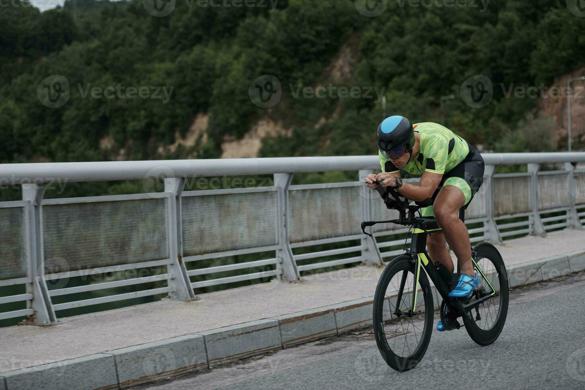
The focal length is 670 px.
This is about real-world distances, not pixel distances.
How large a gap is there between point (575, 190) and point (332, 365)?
8.84 meters

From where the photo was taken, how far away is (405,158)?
4.35 m

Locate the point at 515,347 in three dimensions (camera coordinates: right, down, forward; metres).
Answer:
(1.65, 1.13, 4.99)

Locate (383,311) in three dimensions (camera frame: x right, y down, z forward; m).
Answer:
(0.57, 0.74, 4.27)

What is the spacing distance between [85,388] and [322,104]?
7000 centimetres

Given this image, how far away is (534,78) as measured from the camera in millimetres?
59000

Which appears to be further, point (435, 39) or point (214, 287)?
point (435, 39)

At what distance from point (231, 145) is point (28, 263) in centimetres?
7360

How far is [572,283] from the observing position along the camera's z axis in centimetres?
785

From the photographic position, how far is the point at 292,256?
740 centimetres

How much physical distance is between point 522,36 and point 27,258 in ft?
194

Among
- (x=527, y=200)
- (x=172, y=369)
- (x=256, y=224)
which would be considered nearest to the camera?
(x=172, y=369)

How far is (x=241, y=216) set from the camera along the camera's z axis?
23.1 feet

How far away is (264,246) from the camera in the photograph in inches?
284

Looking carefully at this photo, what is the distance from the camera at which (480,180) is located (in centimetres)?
498

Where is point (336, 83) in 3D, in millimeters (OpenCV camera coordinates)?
(4987, -12545, 75625)

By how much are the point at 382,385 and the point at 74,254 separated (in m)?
2.92

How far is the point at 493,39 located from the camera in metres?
60.0

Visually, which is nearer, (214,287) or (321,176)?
(214,287)

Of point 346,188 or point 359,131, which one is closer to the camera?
point 346,188

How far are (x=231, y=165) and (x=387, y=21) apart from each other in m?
73.9

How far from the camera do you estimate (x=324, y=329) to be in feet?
18.7

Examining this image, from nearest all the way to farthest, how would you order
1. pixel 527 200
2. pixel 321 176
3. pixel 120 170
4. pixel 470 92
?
pixel 120 170 → pixel 527 200 → pixel 321 176 → pixel 470 92
